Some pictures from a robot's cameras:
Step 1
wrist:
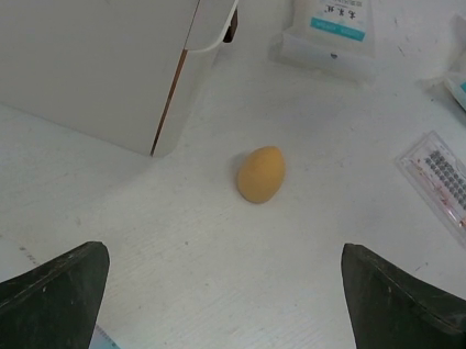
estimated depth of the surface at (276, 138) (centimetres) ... 42.8
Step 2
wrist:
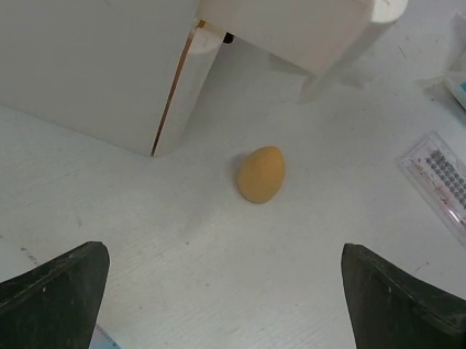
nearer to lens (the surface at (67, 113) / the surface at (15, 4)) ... surface at (15, 4)
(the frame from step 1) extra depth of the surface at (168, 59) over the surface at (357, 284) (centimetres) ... 13.6
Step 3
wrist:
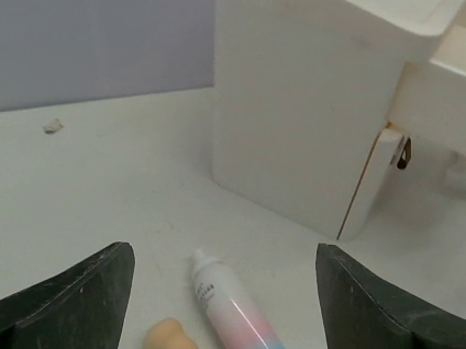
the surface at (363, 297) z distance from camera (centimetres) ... 9.3
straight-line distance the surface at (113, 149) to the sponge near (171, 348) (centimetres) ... 30.4
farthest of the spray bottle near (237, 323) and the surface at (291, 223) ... surface at (291, 223)
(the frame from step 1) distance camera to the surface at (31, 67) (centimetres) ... 30.1
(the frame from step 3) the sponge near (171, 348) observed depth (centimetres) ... 36.2
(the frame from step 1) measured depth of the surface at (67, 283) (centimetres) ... 11.6
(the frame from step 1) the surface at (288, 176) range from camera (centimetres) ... 41.7
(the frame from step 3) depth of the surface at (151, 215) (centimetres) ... 50.3
